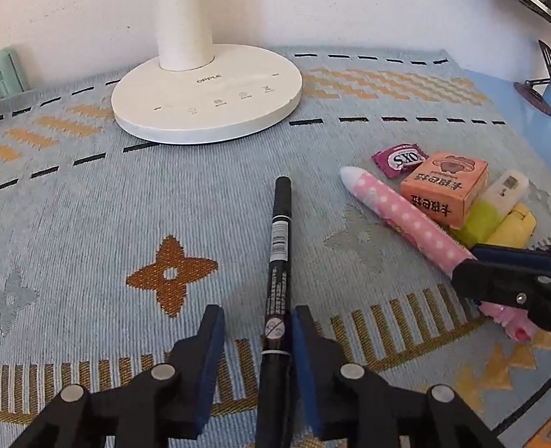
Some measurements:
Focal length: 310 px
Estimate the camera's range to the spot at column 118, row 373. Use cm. approx. 10.7cm
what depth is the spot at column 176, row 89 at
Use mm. approx. 211mm
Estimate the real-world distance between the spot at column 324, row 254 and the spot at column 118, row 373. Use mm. approx. 112mm
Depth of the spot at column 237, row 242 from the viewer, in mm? approx. 152mm
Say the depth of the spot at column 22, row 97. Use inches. approx. 8.8in
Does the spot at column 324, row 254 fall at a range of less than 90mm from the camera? no
